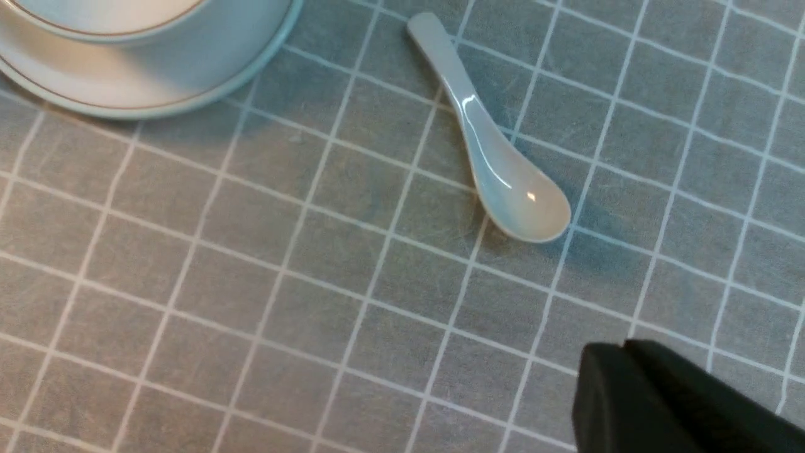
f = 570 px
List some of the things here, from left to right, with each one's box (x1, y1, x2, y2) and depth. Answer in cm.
white plate: [0, 0, 303, 119]; 30.2 cm
white ceramic spoon: [408, 13, 570, 243]; 30.6 cm

